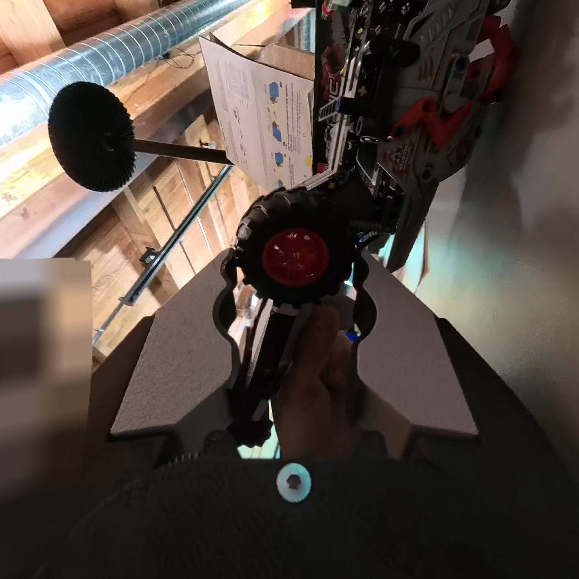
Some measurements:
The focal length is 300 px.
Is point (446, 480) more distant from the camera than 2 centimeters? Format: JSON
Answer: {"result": true}
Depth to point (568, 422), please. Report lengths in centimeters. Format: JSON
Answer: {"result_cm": 6.7}
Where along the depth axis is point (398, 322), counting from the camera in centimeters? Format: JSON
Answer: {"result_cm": 8.8}
